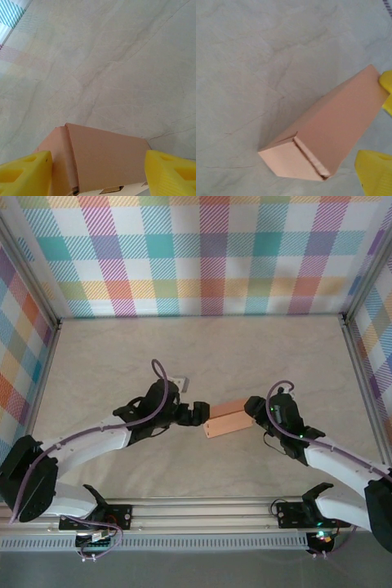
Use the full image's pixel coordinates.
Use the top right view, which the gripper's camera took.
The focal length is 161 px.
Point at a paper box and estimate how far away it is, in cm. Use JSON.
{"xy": [332, 127], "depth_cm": 13.0}
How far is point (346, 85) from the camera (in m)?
0.16
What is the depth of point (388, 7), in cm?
52.3
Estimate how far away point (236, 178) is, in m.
0.19
